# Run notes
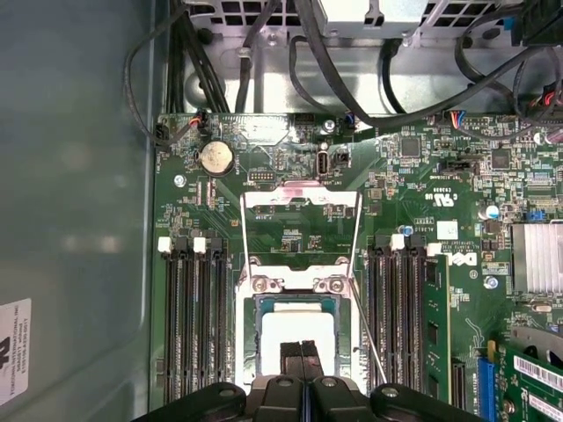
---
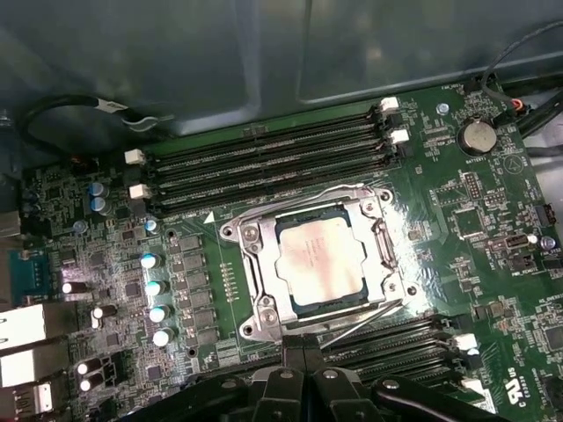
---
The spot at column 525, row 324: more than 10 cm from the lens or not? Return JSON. {"result": true}
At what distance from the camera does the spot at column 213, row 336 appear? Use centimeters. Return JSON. {"result_cm": 18.3}
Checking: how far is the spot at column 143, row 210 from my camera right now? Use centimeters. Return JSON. {"result_cm": 18.3}
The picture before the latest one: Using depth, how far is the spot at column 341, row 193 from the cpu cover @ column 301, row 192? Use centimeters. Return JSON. {"result_cm": 2.5}
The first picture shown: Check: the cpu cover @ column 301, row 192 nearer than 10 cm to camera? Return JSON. {"result": false}
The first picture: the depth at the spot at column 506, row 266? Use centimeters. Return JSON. {"result_cm": 21.7}
